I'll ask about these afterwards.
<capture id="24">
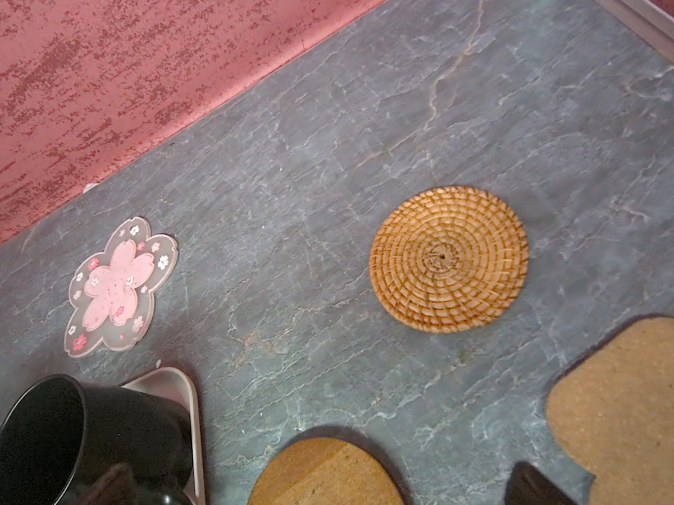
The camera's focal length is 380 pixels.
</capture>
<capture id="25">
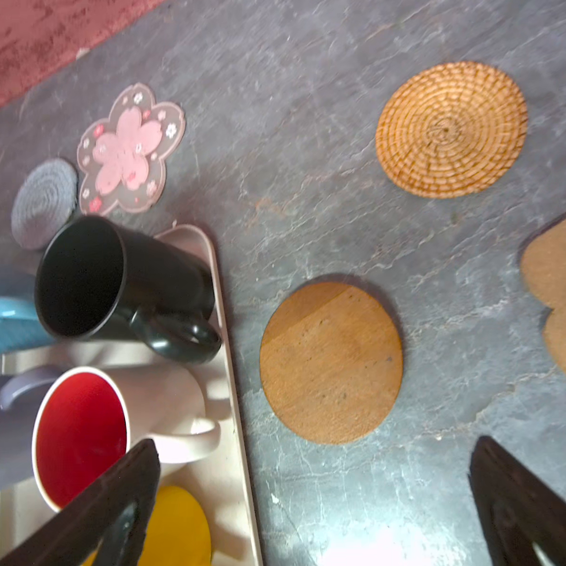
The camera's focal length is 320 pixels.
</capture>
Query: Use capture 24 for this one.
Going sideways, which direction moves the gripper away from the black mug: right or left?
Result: right
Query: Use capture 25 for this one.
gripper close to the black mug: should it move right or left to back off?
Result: right
